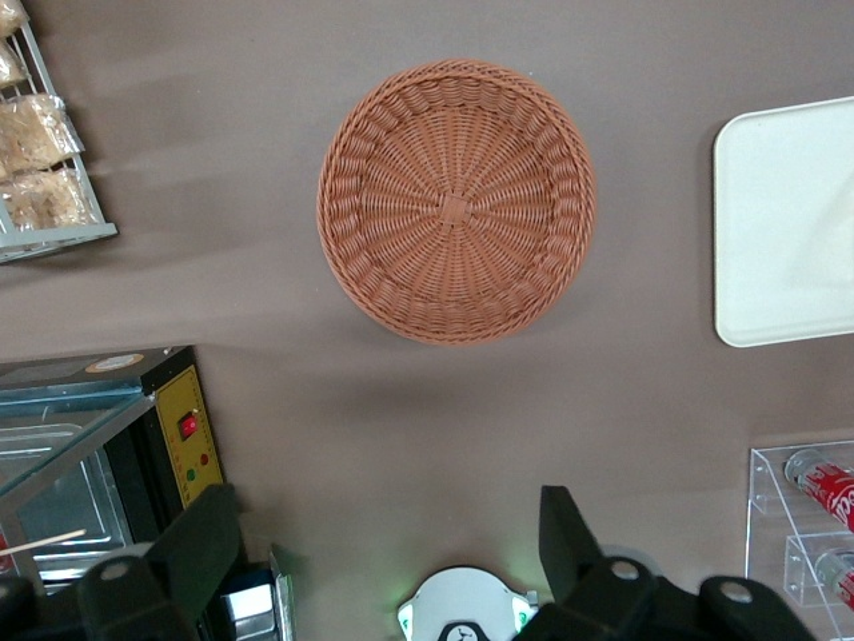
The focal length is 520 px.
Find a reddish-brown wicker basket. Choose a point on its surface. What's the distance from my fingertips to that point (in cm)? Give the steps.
Where the fingertips would meet: at (392, 493), depth ≈ 16.3 cm
Reddish-brown wicker basket: at (458, 194), depth ≈ 57.8 cm
Ahead = object depth - fingertip depth = 57.8 - 16.3 = 41.5 cm
Right of the fingertips ≈ 4.3 cm
Down from the fingertips ≈ -20.1 cm
Straight-line distance = √(ahead² + right² + down²) = √(41.5² + 4.3² + (-20.1)²) = 46.3 cm
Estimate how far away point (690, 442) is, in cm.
66.4
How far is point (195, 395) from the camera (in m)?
0.638
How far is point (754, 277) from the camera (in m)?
0.603
